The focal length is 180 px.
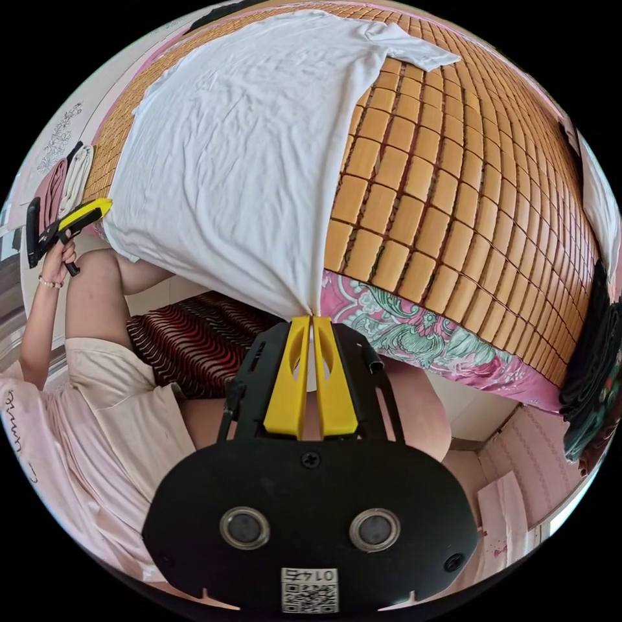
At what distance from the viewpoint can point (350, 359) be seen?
0.273 feet

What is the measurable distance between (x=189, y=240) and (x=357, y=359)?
0.661 ft

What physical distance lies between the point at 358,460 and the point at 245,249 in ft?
0.55

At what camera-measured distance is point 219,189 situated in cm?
13.9

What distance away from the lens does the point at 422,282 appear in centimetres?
13.2

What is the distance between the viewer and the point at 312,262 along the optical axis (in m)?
0.14

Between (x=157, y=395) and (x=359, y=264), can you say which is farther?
(x=157, y=395)

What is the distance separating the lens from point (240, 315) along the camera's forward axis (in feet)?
1.43

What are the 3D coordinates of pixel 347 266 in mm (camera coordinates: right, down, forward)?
(29, -41, 143)

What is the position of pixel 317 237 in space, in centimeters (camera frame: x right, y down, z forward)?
(0.5, -6.3, 13.7)

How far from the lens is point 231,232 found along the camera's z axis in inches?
5.88

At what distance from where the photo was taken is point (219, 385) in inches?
10.69

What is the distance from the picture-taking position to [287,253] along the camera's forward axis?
5.83 inches

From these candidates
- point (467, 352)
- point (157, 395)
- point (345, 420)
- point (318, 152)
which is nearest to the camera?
point (345, 420)

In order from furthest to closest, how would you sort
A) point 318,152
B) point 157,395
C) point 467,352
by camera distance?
point 157,395
point 467,352
point 318,152

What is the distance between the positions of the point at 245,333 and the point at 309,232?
1.030ft

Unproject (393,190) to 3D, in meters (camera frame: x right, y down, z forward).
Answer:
(0.065, -0.100, 0.116)

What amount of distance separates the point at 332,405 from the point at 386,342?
0.13m

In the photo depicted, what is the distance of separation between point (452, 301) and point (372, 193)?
0.11 m

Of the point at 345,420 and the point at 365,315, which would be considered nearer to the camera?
the point at 345,420

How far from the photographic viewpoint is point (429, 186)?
0.11m

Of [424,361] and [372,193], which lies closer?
[372,193]

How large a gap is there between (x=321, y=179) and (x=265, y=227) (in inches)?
2.45
